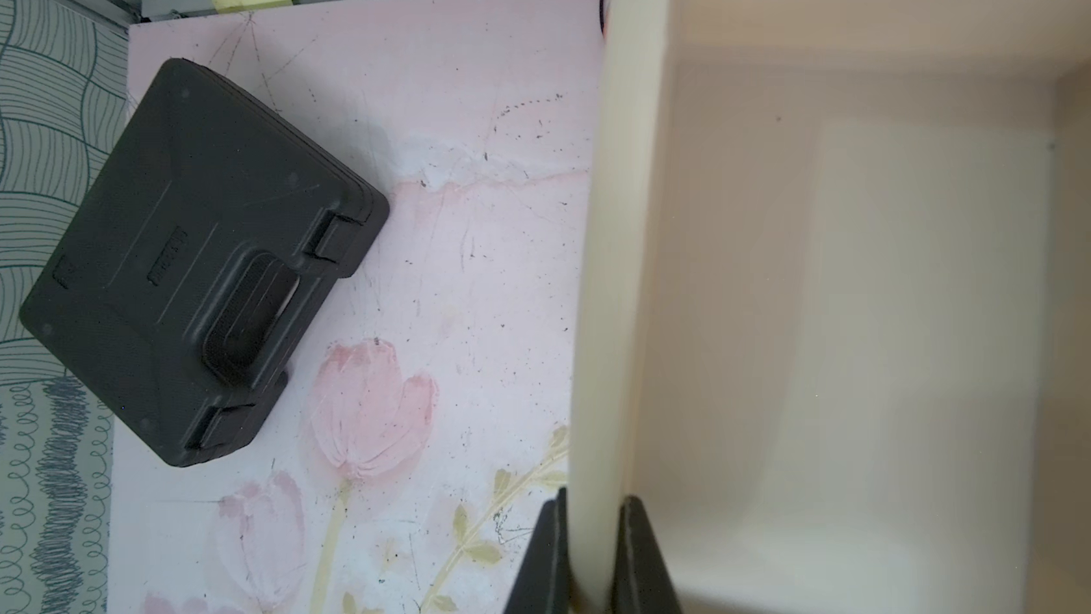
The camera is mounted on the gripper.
Quick one: is the black case under 93 mm wide? -> no
distance camera the black case -> About 312 mm from the camera.
